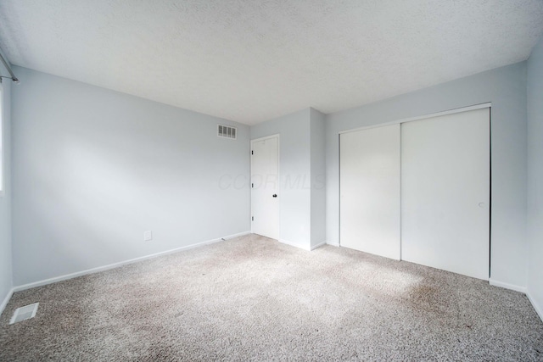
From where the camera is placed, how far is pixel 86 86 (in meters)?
2.56

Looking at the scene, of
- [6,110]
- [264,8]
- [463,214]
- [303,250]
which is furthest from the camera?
[303,250]

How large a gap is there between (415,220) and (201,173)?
3531 millimetres

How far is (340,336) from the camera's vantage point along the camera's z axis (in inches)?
60.9

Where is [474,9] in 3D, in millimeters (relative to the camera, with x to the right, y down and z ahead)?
(1511, -1275, 1481)

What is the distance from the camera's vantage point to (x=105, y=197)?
2689mm

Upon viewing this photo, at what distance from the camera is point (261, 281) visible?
2.41 m

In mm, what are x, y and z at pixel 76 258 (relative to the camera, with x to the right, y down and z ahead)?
(-2431, 974, 2486)

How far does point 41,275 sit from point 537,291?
5114 millimetres

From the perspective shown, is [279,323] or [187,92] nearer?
[279,323]

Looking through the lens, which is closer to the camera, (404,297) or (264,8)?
(264,8)

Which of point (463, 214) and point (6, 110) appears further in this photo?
point (463, 214)

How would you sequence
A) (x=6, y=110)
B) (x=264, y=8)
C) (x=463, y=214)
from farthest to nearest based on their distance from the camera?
(x=463, y=214) → (x=6, y=110) → (x=264, y=8)

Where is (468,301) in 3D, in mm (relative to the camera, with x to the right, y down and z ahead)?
(1956, 1194, 1975)

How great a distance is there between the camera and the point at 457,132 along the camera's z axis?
8.30 ft

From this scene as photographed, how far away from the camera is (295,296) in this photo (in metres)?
2.09

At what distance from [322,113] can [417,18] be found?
7.07 ft

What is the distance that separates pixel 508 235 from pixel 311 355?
8.37ft

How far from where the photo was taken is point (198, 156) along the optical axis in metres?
3.65

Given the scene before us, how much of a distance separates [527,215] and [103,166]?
500cm

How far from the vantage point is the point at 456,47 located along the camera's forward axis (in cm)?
189

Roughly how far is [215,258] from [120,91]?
2.78m

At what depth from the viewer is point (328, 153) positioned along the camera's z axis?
3.74m
